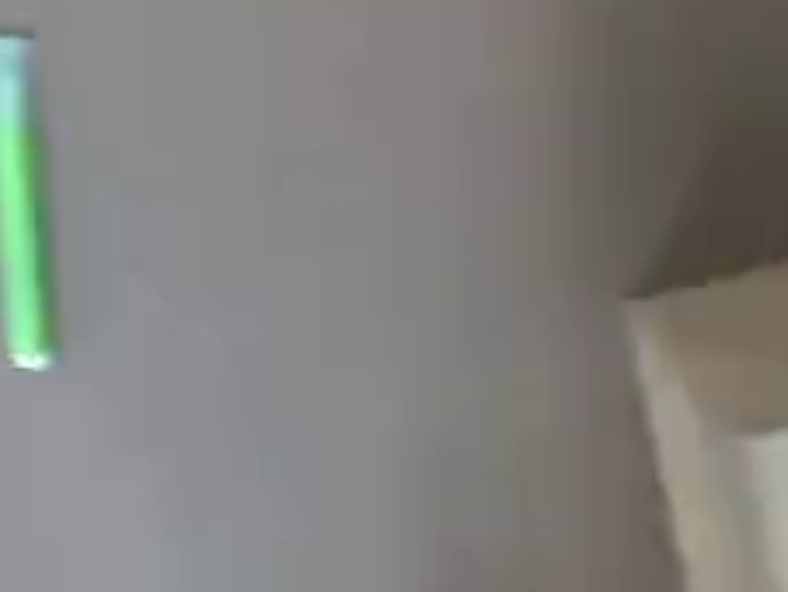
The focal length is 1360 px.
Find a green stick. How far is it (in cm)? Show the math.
Pixel: (15, 208)
Endpoints: (8, 32), (30, 367)
Apparent span = √((30 − 8)² + (367 − 32)²) = 336 px
True span ≈ 13.4 cm
Depth = focal length × true span / apparent span = 1360 × 13.4 / 336 = 54.2 cm
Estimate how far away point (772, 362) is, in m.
0.410
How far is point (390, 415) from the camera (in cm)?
56.3
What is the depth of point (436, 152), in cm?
54.6
